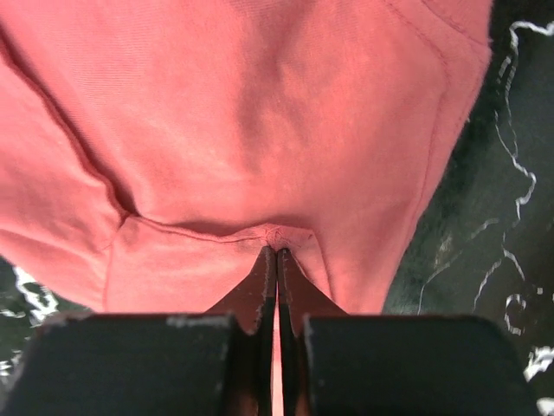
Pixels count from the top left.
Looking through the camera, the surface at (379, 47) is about 11.2 cm away.
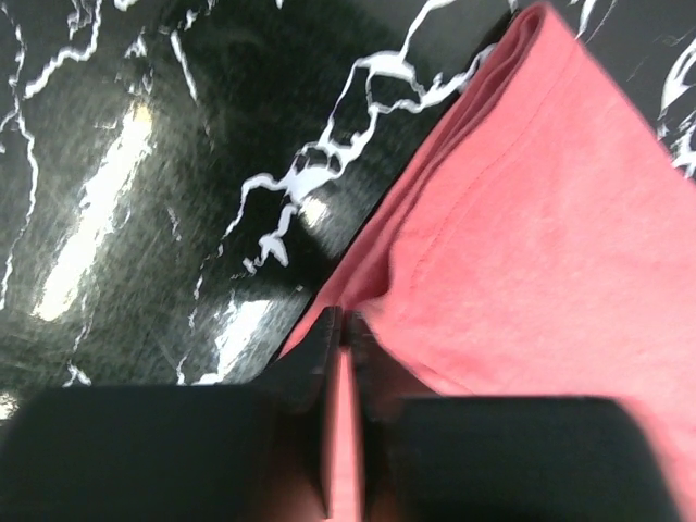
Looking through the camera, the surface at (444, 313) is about 17.8 cm away.
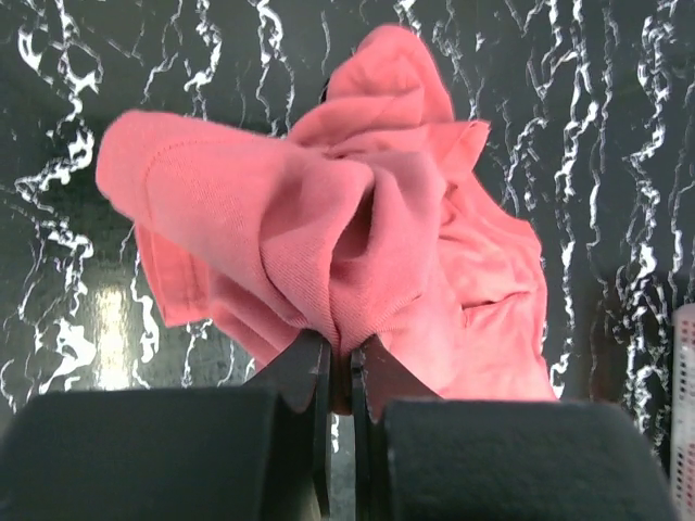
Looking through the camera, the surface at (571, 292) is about 47.3 cm away.
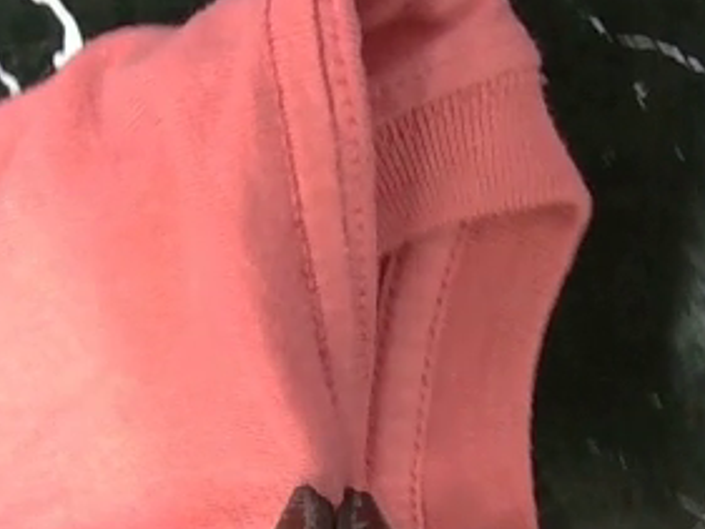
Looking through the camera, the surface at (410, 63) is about 13.8 cm away.
